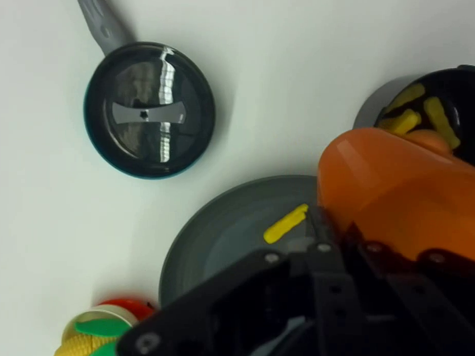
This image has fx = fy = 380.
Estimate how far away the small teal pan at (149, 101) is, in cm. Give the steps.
Actual size ≈ 10.6 cm
Opposite edges: (87, 90), (207, 83)
Size in pixels = √((207 − 87)² + (90 − 83)²) = 120 px
Depth = focal length × actual size / size in pixels = 380 × 10.6 / 120 = 33.6 cm
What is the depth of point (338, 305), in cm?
9.2
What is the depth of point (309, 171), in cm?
36.7
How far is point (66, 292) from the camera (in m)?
0.40
